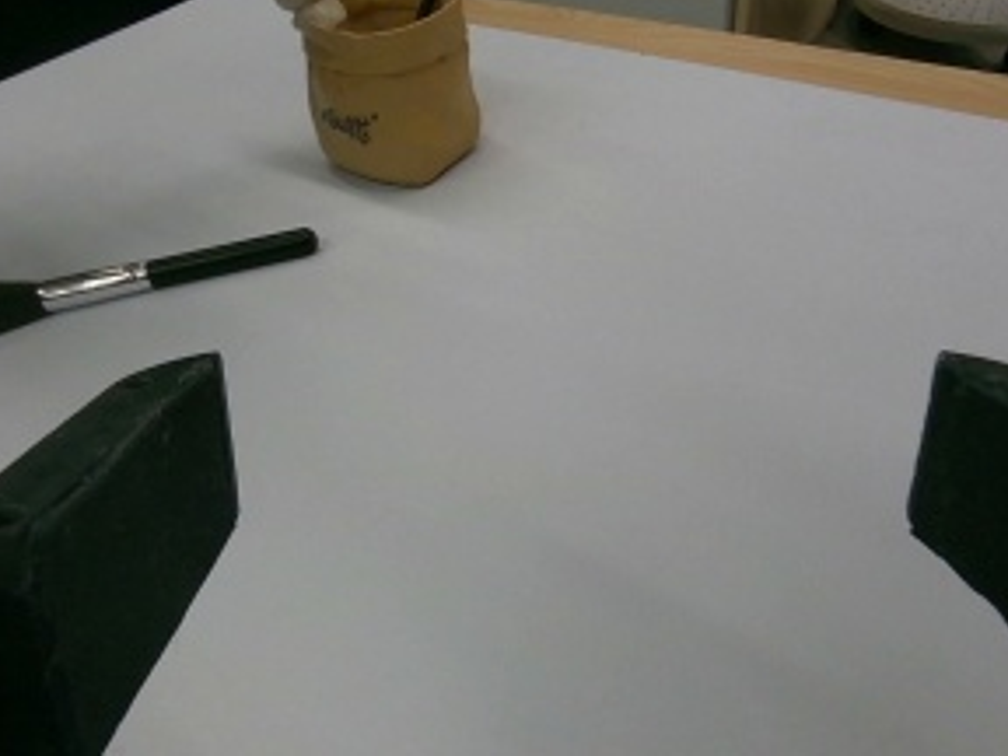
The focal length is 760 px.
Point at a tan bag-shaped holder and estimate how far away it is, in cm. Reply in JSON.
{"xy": [393, 103], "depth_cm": 34.3}
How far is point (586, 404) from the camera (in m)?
0.26
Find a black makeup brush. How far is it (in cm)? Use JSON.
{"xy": [5, 306], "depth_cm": 31.8}
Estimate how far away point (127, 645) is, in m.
0.07
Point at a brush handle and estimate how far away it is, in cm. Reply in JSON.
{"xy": [176, 271], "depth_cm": 33.0}
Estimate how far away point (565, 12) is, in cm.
57.5
